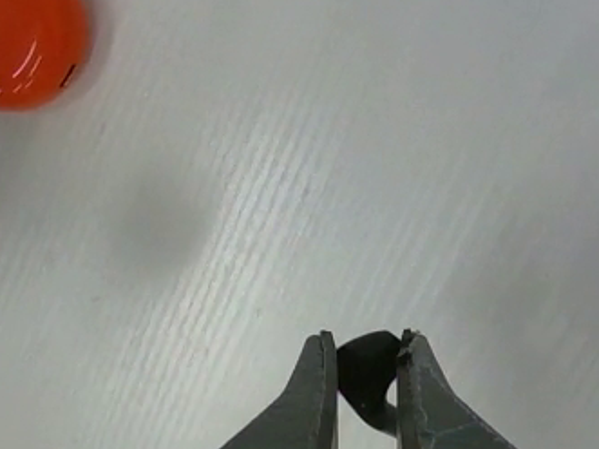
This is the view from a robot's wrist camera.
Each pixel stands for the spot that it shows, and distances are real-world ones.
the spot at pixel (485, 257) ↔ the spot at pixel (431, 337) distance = 0.03 meters
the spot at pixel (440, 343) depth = 0.21 meters
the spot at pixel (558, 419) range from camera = 0.20 meters
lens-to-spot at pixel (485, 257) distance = 0.20 meters
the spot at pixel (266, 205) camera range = 0.22 meters
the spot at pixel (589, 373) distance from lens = 0.20 meters
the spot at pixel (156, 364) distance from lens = 0.23 meters
